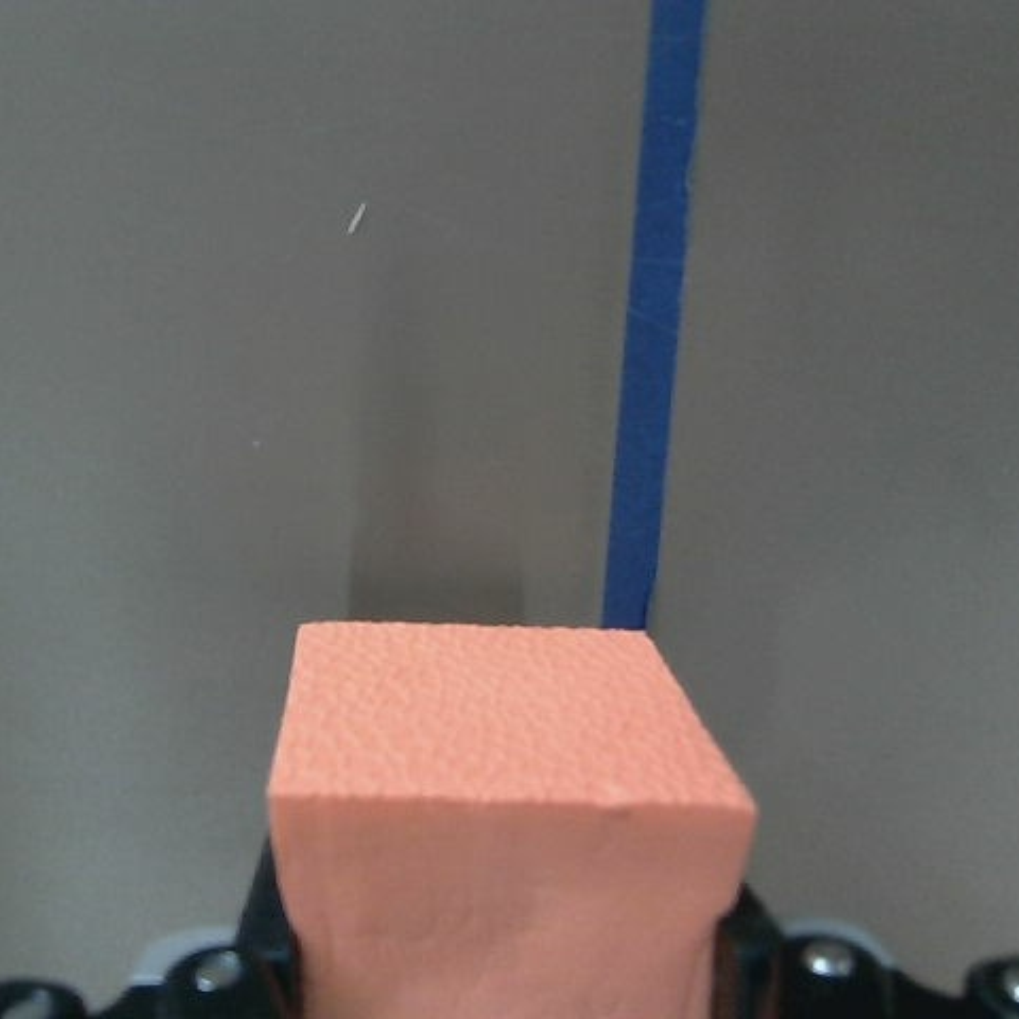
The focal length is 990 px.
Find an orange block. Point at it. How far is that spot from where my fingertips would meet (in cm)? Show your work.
Where the fingertips would meet: pixel (483, 867), depth ≈ 16.0 cm
Orange block: pixel (512, 816), depth ≈ 11.5 cm
Forward = object depth - fingertip depth = 11.5 - 16.0 = -4.5 cm
Right of the fingertips ≈ 0.0 cm
Down from the fingertips ≈ -2.2 cm
Total distance = √(forward² + right² + down²) = √((-4.5)² + 0.0² + (-2.2)²) = 5.0 cm
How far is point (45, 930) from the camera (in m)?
0.203
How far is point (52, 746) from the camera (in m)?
0.196
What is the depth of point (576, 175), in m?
0.179
